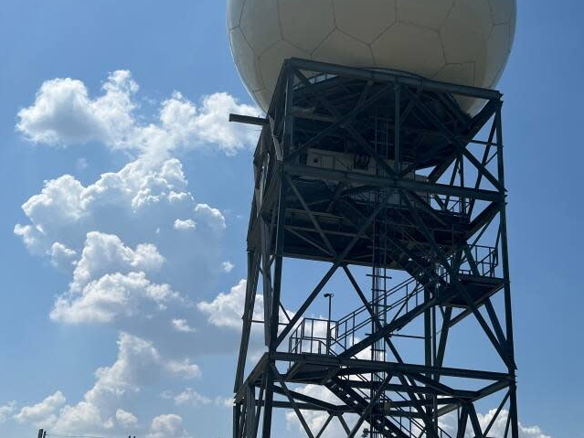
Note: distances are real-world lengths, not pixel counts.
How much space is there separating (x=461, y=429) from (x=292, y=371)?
4284 millimetres

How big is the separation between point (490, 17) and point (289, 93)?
5465 mm

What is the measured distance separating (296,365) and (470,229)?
570 centimetres

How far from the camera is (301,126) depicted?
22.1 meters

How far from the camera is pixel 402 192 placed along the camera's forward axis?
2022cm

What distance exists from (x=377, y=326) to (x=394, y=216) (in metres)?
3.18

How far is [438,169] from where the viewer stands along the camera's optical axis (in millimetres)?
23283

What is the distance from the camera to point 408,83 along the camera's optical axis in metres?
20.5

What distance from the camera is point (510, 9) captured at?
21.8 metres

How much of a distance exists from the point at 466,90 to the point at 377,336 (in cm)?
641

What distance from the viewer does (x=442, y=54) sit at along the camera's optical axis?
20873 millimetres

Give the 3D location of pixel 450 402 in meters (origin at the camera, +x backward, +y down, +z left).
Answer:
(-20.81, 4.43, -3.83)

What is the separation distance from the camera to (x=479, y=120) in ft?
71.3

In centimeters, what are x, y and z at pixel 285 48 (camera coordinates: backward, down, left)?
(-2106, -415, 15)

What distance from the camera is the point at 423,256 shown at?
22084 millimetres

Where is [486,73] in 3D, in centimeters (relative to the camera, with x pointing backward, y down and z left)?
(-2192, -374, -500)

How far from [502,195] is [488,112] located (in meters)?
2.26

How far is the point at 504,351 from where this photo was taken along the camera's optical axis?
19.5 metres
